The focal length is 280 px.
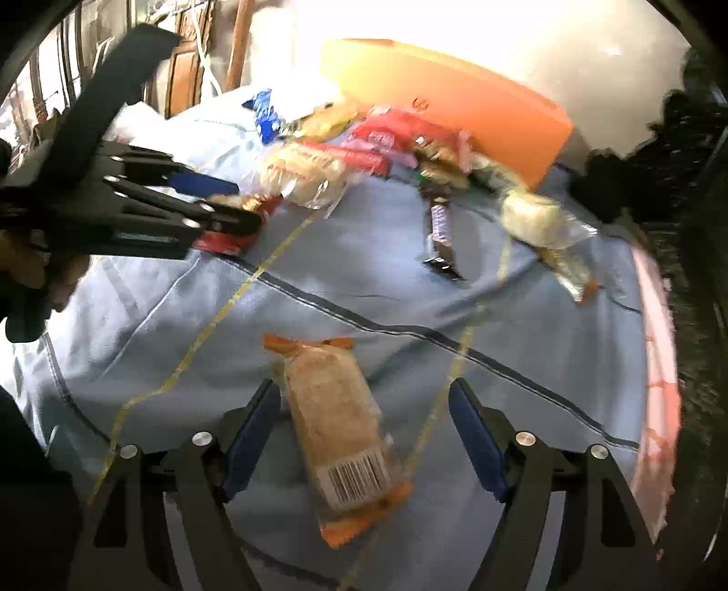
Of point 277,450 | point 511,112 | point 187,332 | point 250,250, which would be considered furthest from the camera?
point 511,112

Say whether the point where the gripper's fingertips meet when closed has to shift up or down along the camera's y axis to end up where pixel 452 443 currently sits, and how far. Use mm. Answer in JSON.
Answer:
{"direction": "down", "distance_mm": 35}

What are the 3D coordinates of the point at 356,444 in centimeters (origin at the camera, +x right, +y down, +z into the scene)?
(-0.4, 5.2, 9.8)

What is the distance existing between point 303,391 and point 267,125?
27.5cm

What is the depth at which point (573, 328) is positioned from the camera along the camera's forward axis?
7.21 inches

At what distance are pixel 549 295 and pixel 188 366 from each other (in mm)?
259

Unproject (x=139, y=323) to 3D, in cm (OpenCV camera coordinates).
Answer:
(-14.5, 0.9, 13.7)

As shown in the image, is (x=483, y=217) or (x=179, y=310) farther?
(x=483, y=217)

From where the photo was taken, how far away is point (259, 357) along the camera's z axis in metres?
0.140

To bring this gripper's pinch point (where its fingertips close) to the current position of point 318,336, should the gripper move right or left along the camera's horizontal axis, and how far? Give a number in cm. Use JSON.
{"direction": "left", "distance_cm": 2.7}

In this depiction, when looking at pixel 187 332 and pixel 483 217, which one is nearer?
pixel 187 332

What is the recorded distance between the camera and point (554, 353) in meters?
0.169

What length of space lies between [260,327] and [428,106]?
0.302 m

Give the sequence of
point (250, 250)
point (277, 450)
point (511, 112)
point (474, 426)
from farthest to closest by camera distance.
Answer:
point (511, 112) > point (250, 250) > point (277, 450) > point (474, 426)

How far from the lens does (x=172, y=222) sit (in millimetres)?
91

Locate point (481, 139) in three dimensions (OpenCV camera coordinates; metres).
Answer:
(0.133, -0.194, 0.262)

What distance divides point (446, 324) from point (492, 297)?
46 millimetres

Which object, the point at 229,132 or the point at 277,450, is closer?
the point at 277,450

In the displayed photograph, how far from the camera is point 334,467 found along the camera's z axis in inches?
3.71

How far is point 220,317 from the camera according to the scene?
147 mm

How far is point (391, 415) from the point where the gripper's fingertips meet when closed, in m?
0.022

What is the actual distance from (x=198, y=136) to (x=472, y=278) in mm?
334

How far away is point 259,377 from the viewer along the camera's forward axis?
134 mm

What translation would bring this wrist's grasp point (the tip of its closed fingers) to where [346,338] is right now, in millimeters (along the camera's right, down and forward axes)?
(-12, -20, 21)

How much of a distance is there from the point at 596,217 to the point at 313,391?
17.32 inches

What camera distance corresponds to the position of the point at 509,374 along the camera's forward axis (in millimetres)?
157

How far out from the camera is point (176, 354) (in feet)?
0.433
